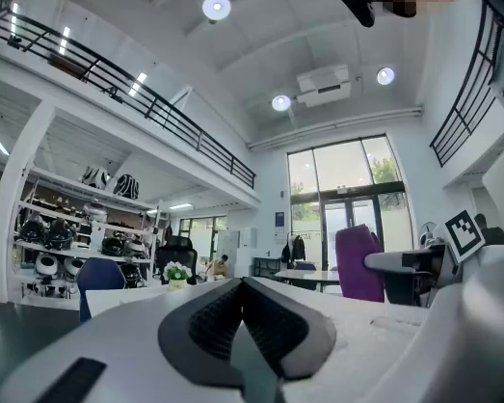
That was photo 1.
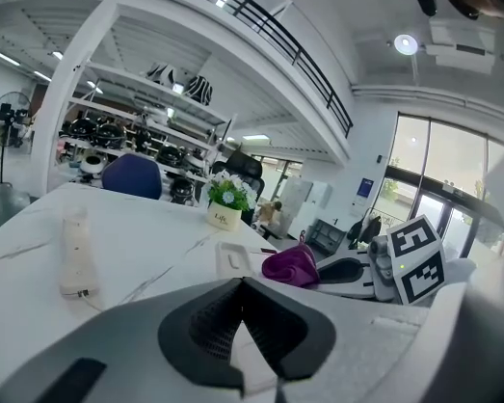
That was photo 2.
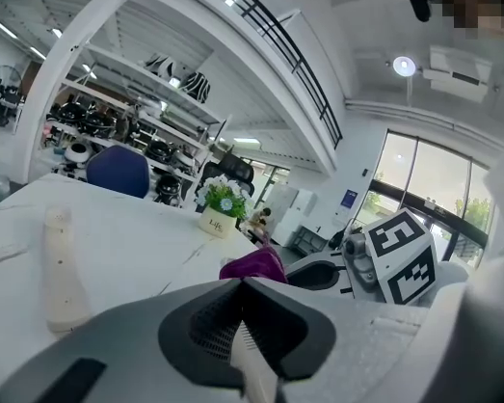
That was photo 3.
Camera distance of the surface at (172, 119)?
4.13 m
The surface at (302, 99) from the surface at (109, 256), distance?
2.82 m
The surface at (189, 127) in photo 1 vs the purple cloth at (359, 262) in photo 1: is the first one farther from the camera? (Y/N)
Y
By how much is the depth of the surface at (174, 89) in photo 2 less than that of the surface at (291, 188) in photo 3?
2.74 m
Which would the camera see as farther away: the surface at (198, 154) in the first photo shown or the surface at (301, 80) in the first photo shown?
The surface at (301, 80) in the first photo shown
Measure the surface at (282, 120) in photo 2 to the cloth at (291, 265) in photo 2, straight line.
3.40 m
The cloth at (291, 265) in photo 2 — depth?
0.19 m
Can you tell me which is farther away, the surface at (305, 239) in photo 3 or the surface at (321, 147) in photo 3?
The surface at (305, 239) in photo 3
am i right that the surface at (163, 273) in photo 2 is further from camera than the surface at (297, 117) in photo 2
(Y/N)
N
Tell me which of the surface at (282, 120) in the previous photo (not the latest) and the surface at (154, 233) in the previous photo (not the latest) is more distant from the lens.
The surface at (282, 120) in the previous photo (not the latest)
